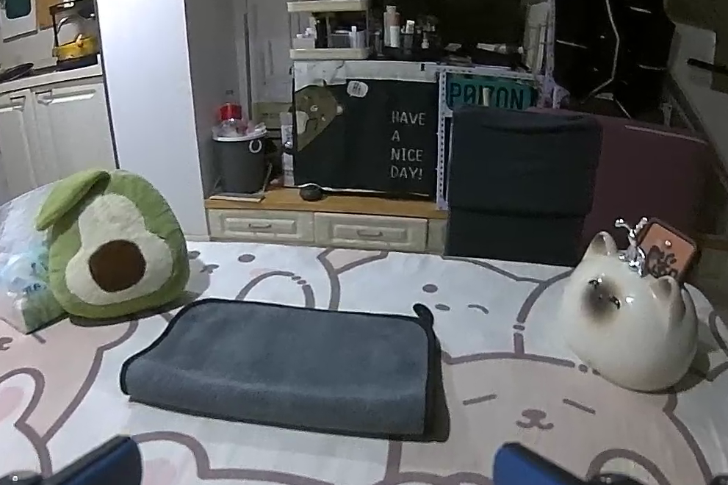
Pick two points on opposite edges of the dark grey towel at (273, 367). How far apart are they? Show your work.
Physical size ≈ 30.8 cm
Endpoints: (126, 362), (439, 373)
Apparent size = √((439 − 126)² + (373 − 362)²) = 313 px
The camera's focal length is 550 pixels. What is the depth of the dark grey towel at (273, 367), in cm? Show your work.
Depth = focal length × physical size / apparent size = 550 × 30.8 / 313 = 54.1 cm
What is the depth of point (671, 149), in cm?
159.8
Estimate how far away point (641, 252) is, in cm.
49.3
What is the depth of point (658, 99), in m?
1.697
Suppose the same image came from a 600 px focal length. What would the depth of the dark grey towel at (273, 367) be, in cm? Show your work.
Depth = focal length × physical size / apparent size = 600 × 30.8 / 313 = 59.0 cm
